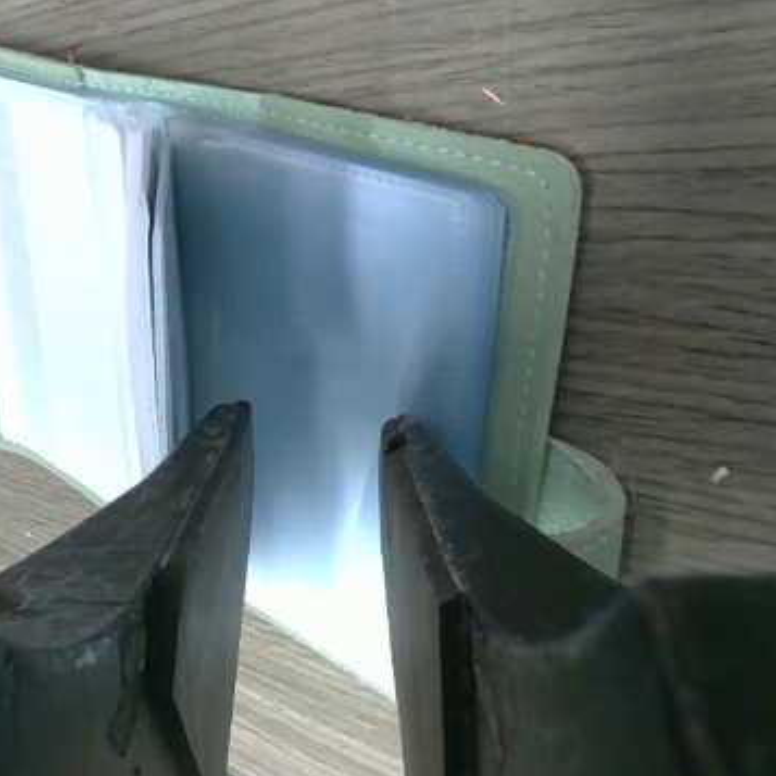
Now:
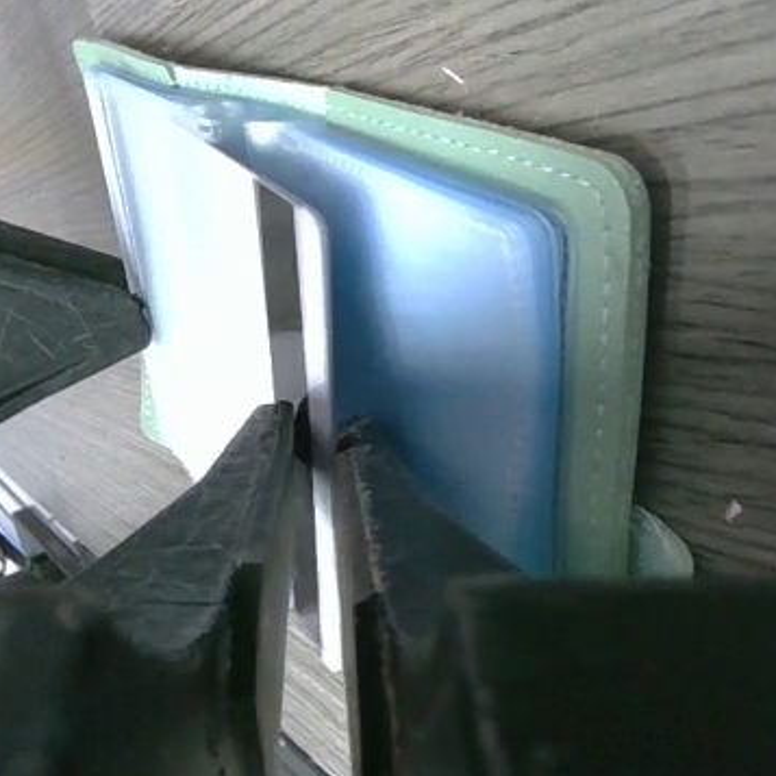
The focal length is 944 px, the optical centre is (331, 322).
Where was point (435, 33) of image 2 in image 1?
[480, 58]
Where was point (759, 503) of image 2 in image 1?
[747, 467]
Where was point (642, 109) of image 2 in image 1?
[694, 151]
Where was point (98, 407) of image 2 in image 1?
out of view
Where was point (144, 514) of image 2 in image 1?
out of view
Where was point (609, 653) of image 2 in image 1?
on the gripper
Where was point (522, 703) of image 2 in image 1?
on the gripper
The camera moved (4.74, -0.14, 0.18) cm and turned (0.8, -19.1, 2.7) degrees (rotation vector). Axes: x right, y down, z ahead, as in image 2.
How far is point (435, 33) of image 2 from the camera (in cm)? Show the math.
Match in image 1: (480, 58)
Lens distortion: small
Corrected for the turn = (480, 58) rotated by (-0.8, 19.1, -2.7) degrees = (818, 27)
Parallax in x = 818 − 435 = 383 px
Pixels from centre = 818 − 331 = 487 px
Depth = (focal length × move right − pixels from centre × move ahead) ÷ parallax = (944 × 4.74 − 487 × 0.18) ÷ 383 = (4474.56 − 87.66) ÷ 383 = 4386.9 ÷ 383 = 11.5 cm
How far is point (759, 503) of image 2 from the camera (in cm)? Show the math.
Match in image 1: (747, 467)
Lens distortion: small
Corrected for the turn = (747, 467) rotated by (-0.8, 19.1, -2.7) degrees = (1219, 485)
Parallax in x = 1219 − 759 = 460 px
Pixels from centre = 1219 − 331 = 888 px
Depth = (focal length × move right − pixels from centre × move ahead) ÷ parallax = (944 × 4.74 − 888 × 0.18) ÷ 460 = (4474.56 − 159.84) ÷ 460 = 4314.72 ÷ 460 = 9.4 cm
